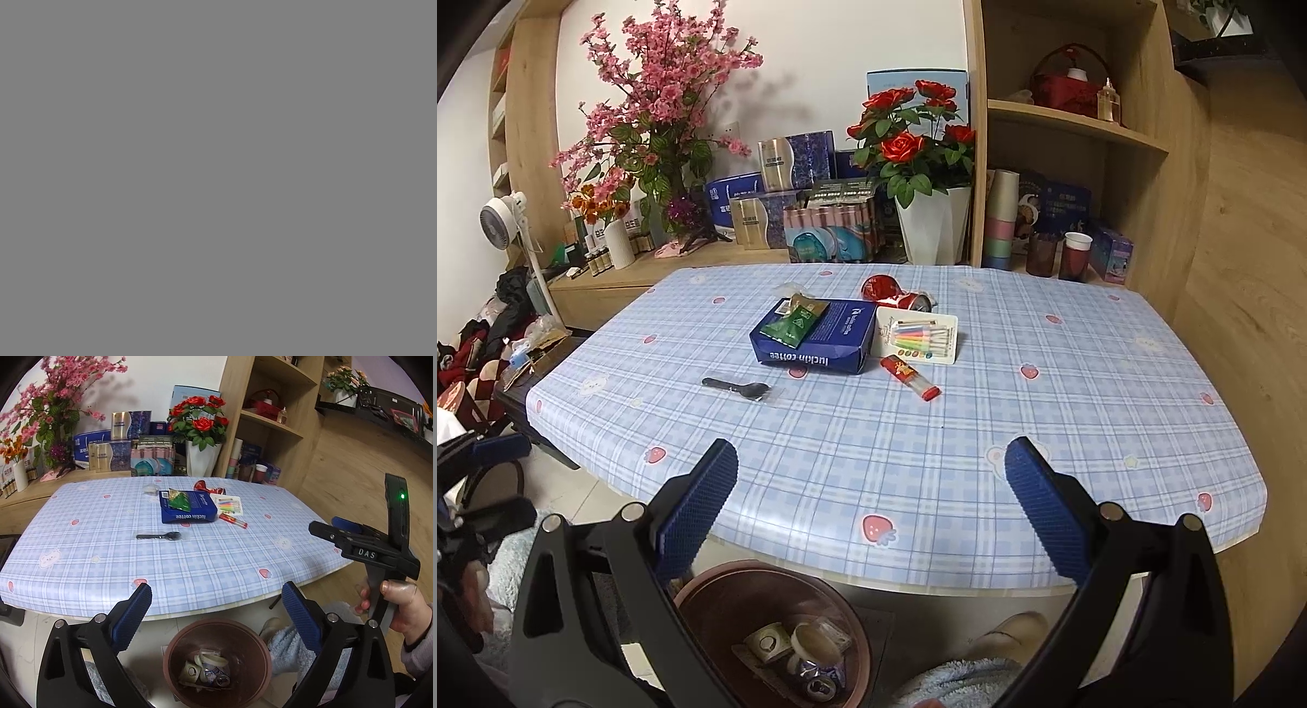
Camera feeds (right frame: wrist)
Prompt: Give the depth of the table seen at (1072, 426) relative to the camera.
Response: 0.316m

Prompt: camera-to-surface at (674, 192) minus camera-to-surface at (996, 585)?
Response: 0.751m

Prompt: Looking at this photo, what's the depth of the surface at (907, 637)?
Response: 0.487m

Prompt: The surface at (857, 239) — depth?
Response: 0.697m

Prompt: From where this photo was taken, how far away is the surface at (660, 382)?
Response: 0.412m

Prompt: Any idea how far the table seen at (1072, 426) is from the surface at (834, 453)?
Response: 0.257m

Prompt: Which has the larger distance to the camera, the surface at (939, 145) or the surface at (834, 453)?
Response: the surface at (939, 145)

Prompt: Checking: how far is the surface at (996, 585) from the surface at (857, 239)?
Response: 0.662m

